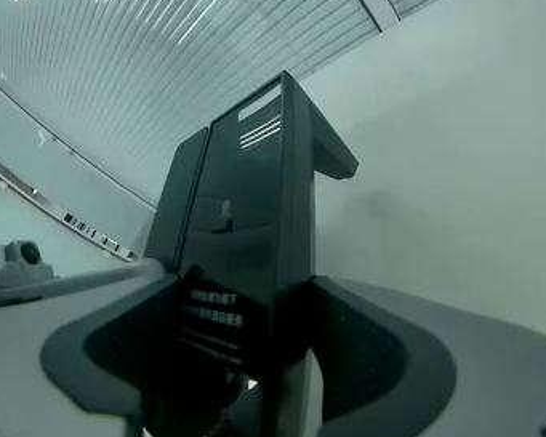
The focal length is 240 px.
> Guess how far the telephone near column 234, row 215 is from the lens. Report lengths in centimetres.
11.8 centimetres
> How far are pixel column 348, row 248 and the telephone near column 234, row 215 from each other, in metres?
0.123 metres
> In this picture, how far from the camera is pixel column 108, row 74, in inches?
18.6 inches
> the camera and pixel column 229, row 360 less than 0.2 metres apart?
Yes
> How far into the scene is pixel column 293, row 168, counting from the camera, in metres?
0.114 metres
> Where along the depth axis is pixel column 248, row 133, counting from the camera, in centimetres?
12.3 centimetres
